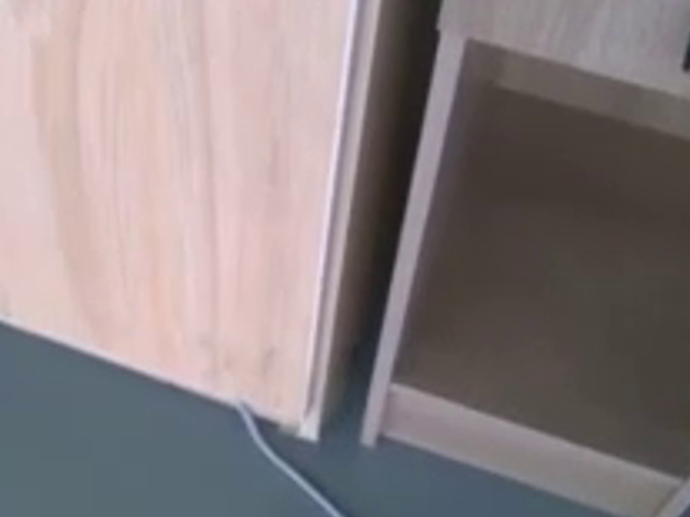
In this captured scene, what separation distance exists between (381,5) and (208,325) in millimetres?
357

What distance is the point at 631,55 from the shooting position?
0.571 metres

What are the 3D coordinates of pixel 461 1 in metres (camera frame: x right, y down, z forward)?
(0.059, -0.132, 0.576)

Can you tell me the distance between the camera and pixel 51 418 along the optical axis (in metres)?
1.011

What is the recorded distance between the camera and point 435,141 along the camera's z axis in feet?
2.237

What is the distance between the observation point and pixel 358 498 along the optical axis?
100.4 cm

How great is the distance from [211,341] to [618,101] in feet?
1.610

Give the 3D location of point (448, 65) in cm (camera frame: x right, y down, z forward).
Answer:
(5.6, -10.8, 62.5)

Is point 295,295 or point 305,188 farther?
point 295,295

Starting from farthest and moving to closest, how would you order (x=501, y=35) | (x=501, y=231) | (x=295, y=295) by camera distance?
(x=501, y=231) → (x=295, y=295) → (x=501, y=35)

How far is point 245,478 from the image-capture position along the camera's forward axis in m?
1.000

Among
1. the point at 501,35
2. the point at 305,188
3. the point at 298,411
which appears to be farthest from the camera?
the point at 298,411

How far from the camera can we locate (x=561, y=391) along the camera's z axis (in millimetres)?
953

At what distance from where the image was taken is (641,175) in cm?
110.1

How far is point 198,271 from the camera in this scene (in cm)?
81.6

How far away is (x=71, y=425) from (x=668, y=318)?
21.76 inches

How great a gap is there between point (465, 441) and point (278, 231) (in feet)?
1.101

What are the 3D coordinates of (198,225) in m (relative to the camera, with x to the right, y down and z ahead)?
(-0.105, -0.022, 0.767)

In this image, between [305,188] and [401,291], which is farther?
[401,291]

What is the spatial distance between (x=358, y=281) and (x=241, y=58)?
273mm

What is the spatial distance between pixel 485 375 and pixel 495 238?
0.146 metres

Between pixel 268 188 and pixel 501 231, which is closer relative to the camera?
pixel 268 188

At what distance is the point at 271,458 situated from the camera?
3.328 feet
